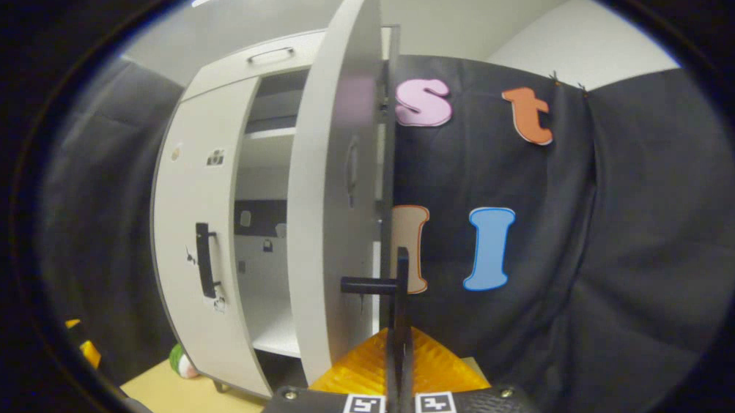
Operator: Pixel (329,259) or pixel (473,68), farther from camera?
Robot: It's pixel (473,68).
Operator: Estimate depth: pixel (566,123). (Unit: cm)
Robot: Estimated at 62.3 centimeters.
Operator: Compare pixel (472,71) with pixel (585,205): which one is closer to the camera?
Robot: It looks like pixel (585,205) is nearer.
